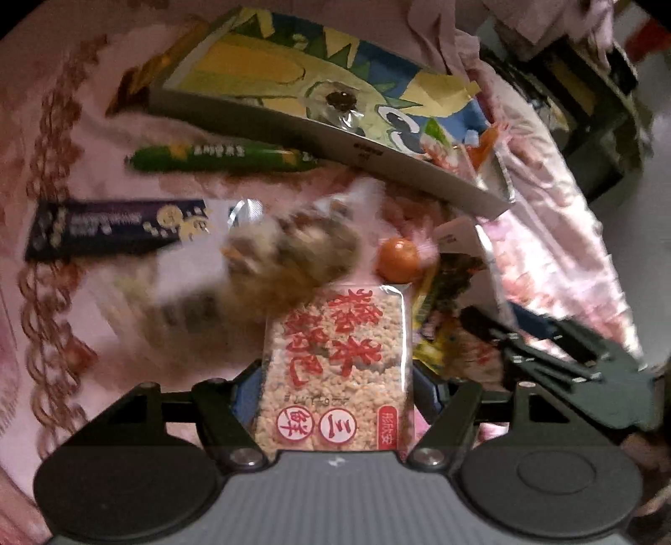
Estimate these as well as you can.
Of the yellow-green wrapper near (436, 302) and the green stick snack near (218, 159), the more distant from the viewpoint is the yellow-green wrapper.
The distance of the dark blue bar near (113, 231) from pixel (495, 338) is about 247 mm.
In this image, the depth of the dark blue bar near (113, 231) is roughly 149 mm.
